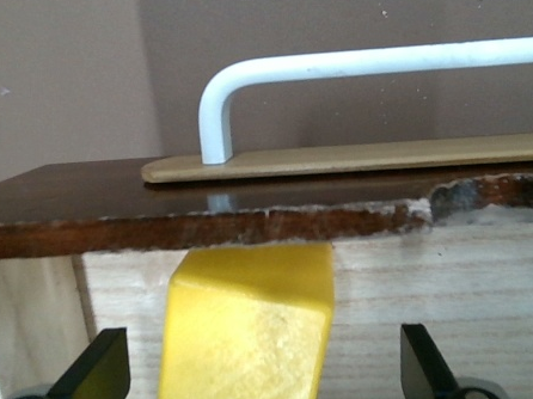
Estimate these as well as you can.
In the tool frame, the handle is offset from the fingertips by 0.04 m right, 0.09 m up and 0.02 m back.
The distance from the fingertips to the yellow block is 0.03 m.
